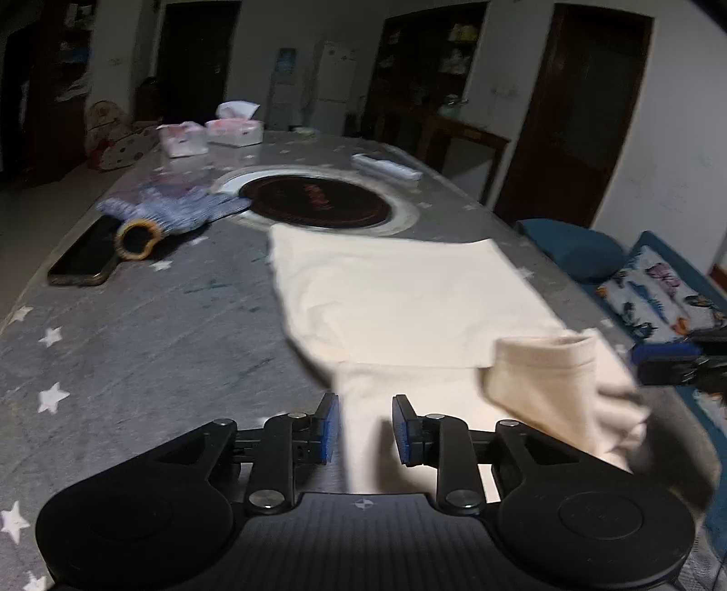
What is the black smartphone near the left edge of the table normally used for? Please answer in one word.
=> Communication
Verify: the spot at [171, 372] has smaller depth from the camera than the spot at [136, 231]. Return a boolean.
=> true
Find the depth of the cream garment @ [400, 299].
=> Somewhere near 293 millimeters.
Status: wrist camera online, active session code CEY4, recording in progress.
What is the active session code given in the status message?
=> The active session code is CEY4.
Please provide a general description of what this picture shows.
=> The picture shows a cream garment lying on a table with a grey, star-patterned covering in a room, with black gripper jaws in the foreground and various household items further back.
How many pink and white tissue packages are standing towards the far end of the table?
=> Two packages
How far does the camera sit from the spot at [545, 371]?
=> Roughly 180 millimeters from the viewpoint.
